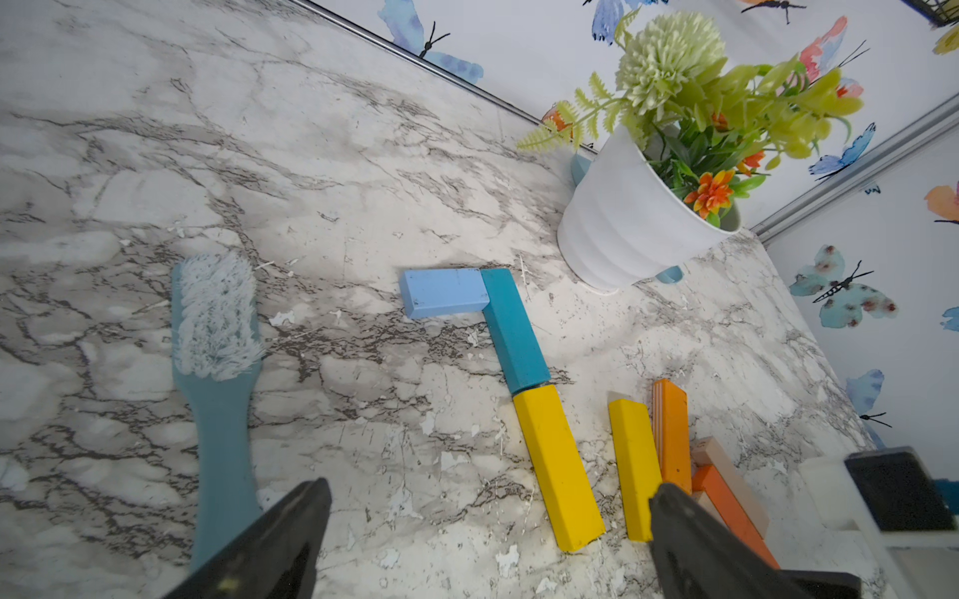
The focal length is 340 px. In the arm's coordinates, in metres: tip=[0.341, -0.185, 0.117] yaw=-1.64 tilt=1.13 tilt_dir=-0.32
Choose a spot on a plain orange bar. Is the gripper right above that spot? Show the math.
Plain orange bar: at (707, 481)
Going straight down, the gripper lands at: (387, 519)
Gap right in the picture ≈ 0.249 m
Gap up in the picture ≈ 0.029 m
Picture right, in the arm's axes = (cos(yaw), sin(yaw)) = (cos(-1.64), sin(-1.64)) = (-0.069, -0.998)
Picture up, in the arm's axes = (-sin(yaw), cos(yaw)) = (0.998, -0.069)
Move = gap right * picture right + gap up * picture up = 0.249 * (-0.069, -0.998) + 0.029 * (0.998, -0.069) = (0.012, -0.251) m
Target = tip + move = (0.341, -0.185) + (0.012, -0.251) = (0.353, -0.436) m
Distance to move = sqrt(0.012^2 + (-0.251)^2) = 0.251 m
Lined up (within 0.02 m)? 0.251 >= 0.02, so no
